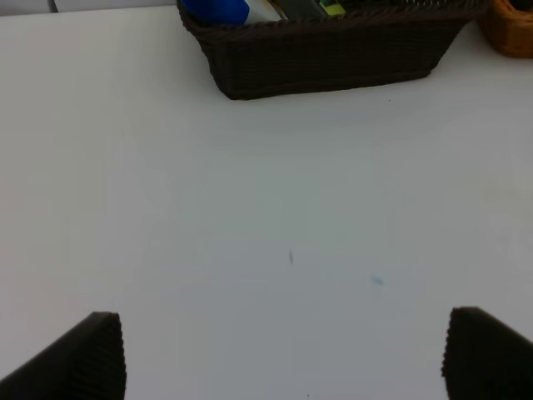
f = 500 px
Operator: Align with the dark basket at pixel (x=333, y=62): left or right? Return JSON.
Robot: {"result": "right"}
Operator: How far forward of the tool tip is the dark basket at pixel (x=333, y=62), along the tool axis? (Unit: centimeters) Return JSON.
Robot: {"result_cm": 42.3}
